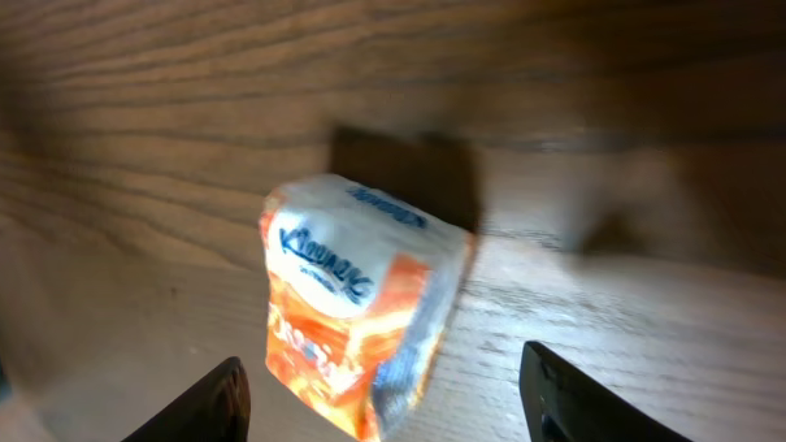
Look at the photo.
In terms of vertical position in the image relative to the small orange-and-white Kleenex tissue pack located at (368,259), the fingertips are further down.
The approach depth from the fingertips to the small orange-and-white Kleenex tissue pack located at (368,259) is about 17 millimeters.
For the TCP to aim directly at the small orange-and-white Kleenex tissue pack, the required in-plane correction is 1 millimeter to the left and 23 millimeters up.
